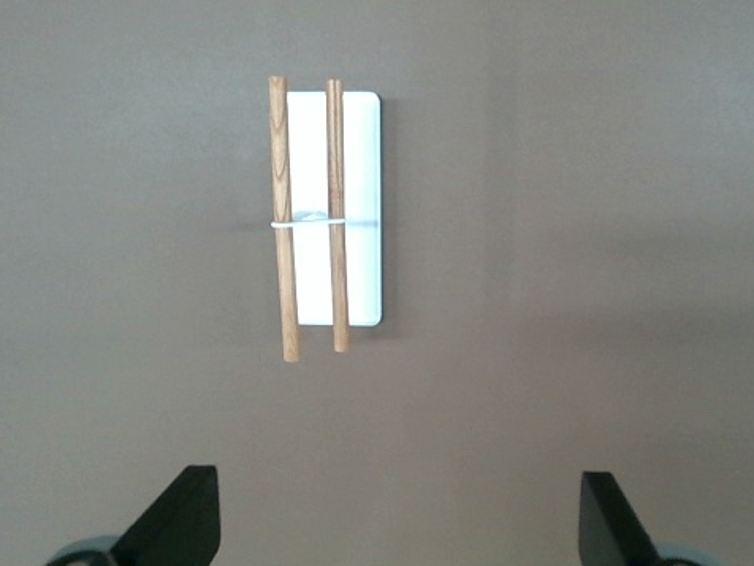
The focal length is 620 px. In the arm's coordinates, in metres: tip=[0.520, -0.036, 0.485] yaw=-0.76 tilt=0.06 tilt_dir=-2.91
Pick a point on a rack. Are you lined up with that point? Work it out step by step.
Rack: pixel (333, 211)
Where the gripper would land: (446, 268)
Gap right in the image ~ -0.098 m
Gap up in the image ~ 0.064 m
Image right, in the arm's axes = (cos(yaw), sin(yaw)) = (cos(-0.76), sin(-0.76)) = (0.725, -0.689)
Image up, in the arm's axes = (-sin(yaw), cos(yaw)) = (0.689, 0.725)
Move = gap right * image right + gap up * image up = -0.098 * (0.725, -0.689) + 0.064 * (0.689, 0.725) = (-0.027, 0.114) m
Target = tip + move = (0.520, -0.036) + (-0.027, 0.114) = (0.493, 0.078) m
Distance to move = sqrt((-0.027)**2 + 0.114**2) = 0.117 m
Lined up (within 0.02 m)? 0.117 >= 0.02, so no
